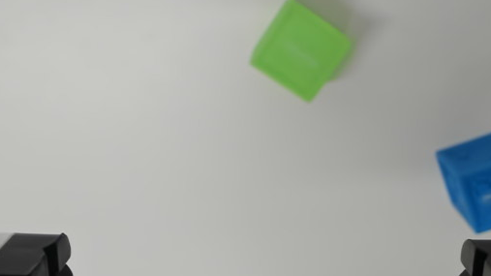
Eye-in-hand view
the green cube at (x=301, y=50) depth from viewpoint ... 34.5 centimeters.
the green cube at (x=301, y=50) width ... 5.6 centimeters.
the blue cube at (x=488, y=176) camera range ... 37.0 centimeters.
